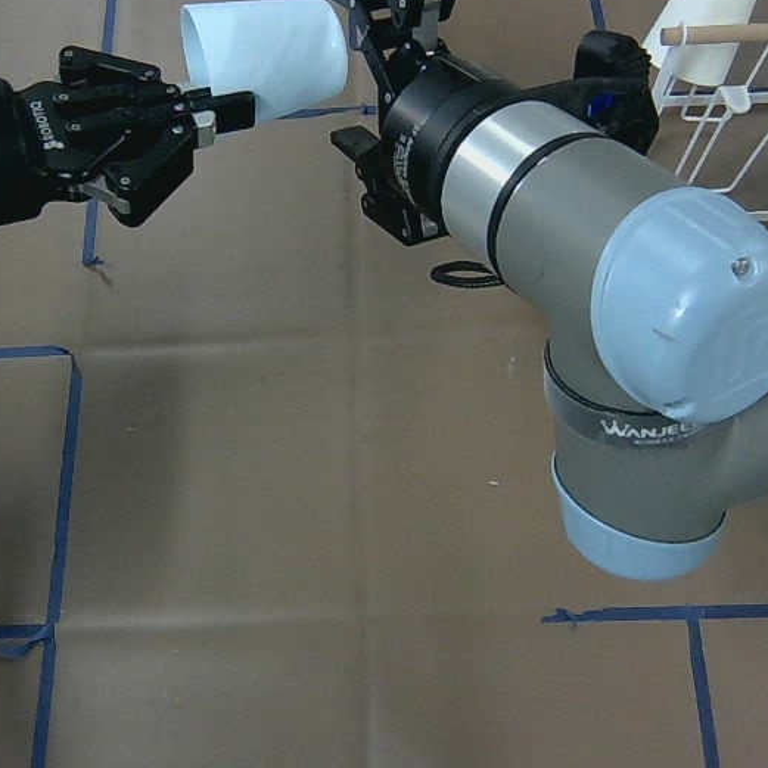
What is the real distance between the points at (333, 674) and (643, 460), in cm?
42.2
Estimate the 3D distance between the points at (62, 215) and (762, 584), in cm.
67.3
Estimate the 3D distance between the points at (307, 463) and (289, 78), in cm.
35.3
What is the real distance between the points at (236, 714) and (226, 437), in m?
0.219
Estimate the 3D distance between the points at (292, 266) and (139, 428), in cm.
19.6
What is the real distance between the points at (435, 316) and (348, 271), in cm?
8.7
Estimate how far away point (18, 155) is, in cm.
51.2
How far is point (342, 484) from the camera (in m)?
0.832
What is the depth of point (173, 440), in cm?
85.8
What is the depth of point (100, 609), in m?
0.802
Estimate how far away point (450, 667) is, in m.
0.772
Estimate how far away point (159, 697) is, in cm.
77.3
